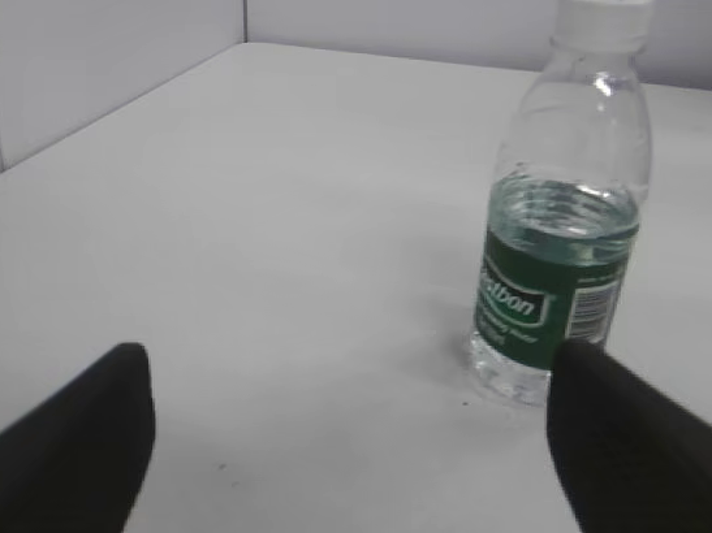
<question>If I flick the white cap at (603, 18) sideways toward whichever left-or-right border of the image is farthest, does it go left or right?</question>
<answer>left</answer>
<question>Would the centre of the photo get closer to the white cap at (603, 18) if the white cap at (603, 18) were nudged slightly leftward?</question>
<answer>yes</answer>
